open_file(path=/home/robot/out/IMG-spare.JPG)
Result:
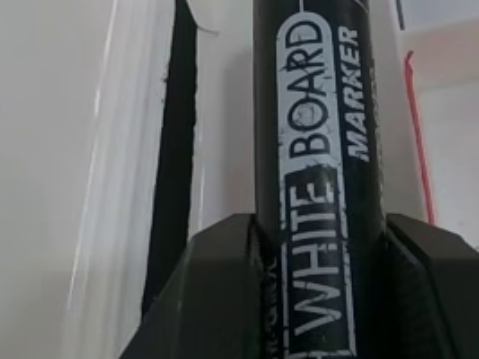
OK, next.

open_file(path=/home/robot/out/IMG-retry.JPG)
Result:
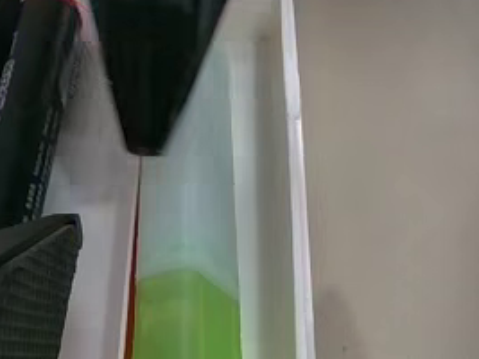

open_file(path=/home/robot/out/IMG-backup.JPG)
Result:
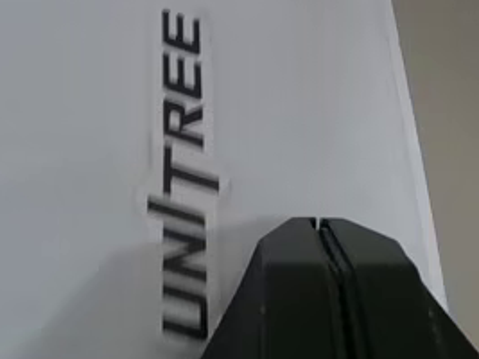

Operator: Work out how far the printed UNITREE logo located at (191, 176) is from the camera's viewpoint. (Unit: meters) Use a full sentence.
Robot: The printed UNITREE logo located at (191, 176) has a depth from the camera of 0.098 meters.
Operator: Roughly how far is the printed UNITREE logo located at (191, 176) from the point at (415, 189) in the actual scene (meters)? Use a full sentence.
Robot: The point at (415, 189) lies at a distance from the printed UNITREE logo located at (191, 176) of about 0.036 meters.
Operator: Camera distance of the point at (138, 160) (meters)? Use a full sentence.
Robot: The estimated depth of the point at (138, 160) from the camera is 0.098 meters.
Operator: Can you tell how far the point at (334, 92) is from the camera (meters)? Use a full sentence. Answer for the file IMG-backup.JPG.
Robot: The image puts the point at (334, 92) at a depth of 0.113 meters.
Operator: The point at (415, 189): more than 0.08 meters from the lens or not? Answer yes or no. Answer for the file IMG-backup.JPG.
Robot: yes
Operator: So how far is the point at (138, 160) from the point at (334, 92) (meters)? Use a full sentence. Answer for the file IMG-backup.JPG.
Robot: The actual distance between the point at (138, 160) and the point at (334, 92) is close to 0.035 meters.
